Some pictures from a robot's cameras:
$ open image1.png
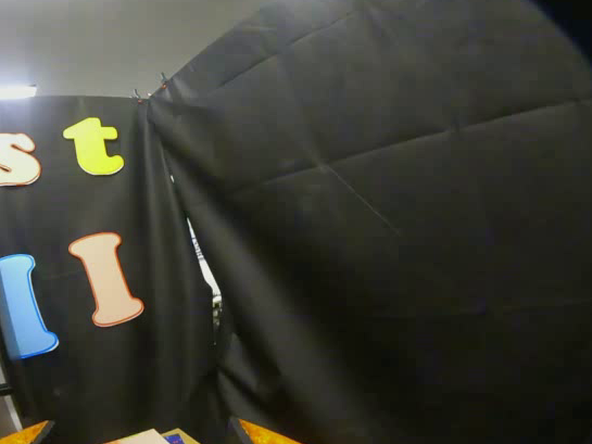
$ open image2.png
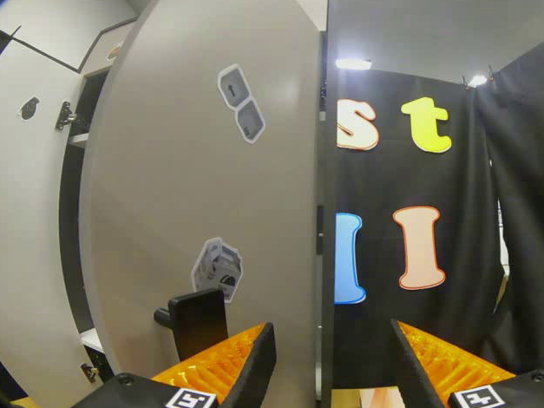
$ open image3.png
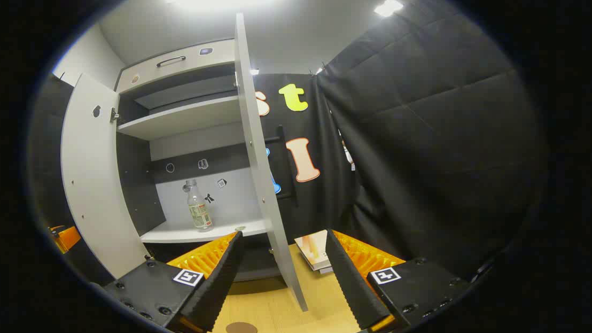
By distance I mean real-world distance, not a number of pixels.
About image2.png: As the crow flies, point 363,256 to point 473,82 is 1109 mm.
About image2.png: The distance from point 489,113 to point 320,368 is 1159 mm.
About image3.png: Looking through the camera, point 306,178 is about 1059 mm away.
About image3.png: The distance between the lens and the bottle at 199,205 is 452 mm.
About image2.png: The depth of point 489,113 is 789 mm.
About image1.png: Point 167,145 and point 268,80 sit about 528 mm from each other.
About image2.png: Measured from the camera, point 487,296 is 697 mm away.
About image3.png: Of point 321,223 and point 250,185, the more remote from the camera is point 321,223.
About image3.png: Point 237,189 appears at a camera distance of 684 mm.
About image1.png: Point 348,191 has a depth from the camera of 713 mm.
